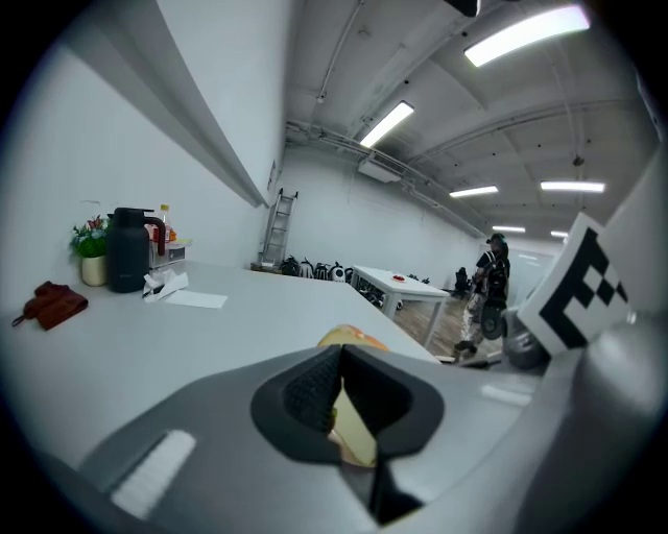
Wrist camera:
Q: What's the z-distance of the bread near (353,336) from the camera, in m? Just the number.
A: 0.151
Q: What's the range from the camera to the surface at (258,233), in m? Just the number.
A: 2.647
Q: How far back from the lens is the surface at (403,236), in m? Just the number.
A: 3.928
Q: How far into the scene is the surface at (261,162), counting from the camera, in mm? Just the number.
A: 1492
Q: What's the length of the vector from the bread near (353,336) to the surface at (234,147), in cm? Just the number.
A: 125.4
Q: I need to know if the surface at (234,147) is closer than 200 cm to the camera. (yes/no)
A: yes
